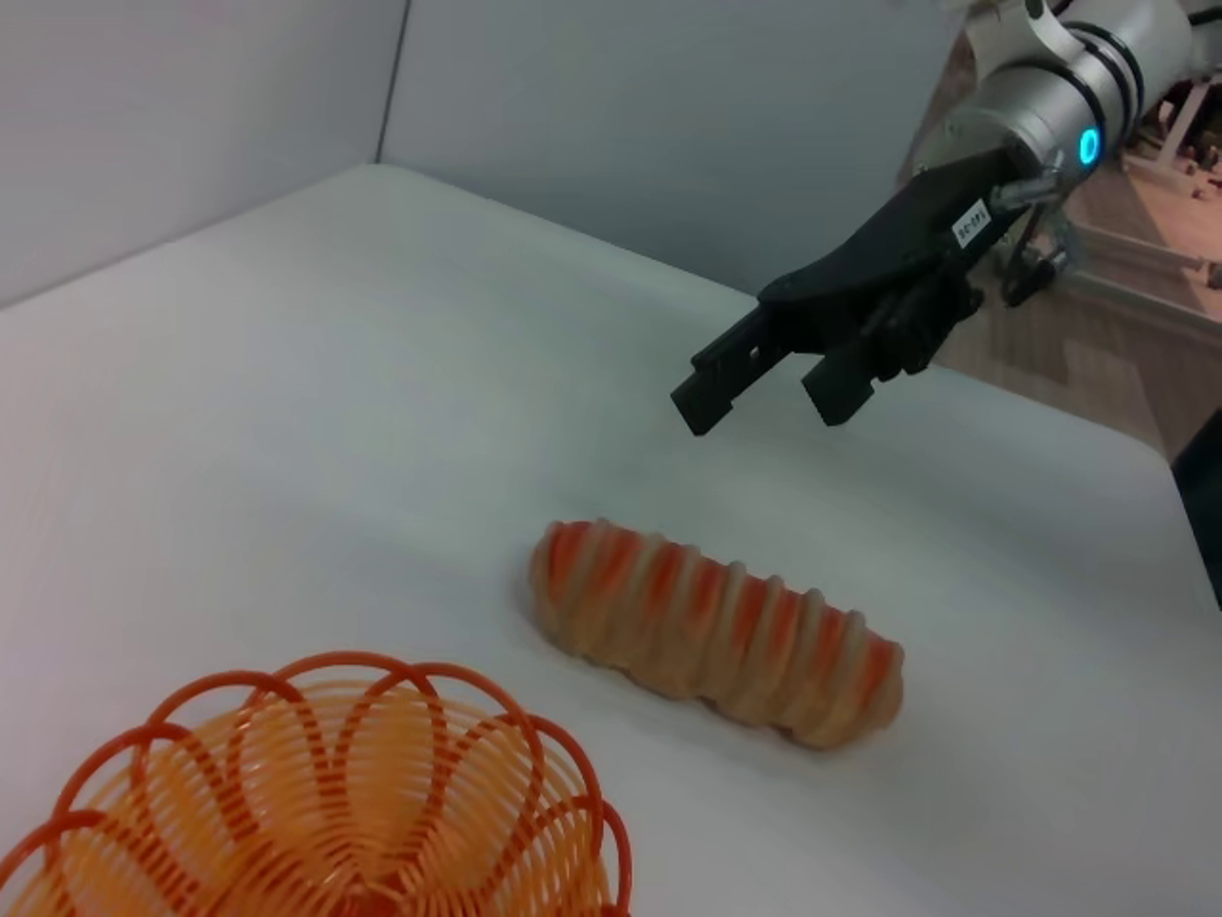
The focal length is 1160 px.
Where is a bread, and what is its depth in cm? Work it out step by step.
Position in the image: (716, 633)
Edges: (530, 568), (900, 701)
Size in the image = sqrt((900 - 530)^2 + (701 - 568)^2) = 393 px
True size ≈ 13.7 cm
Depth = focal length * true size / size in the image = 1160 * 13.7 / 393 = 40.4 cm
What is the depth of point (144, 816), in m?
0.270
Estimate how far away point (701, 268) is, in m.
0.848
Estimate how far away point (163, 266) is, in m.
0.586
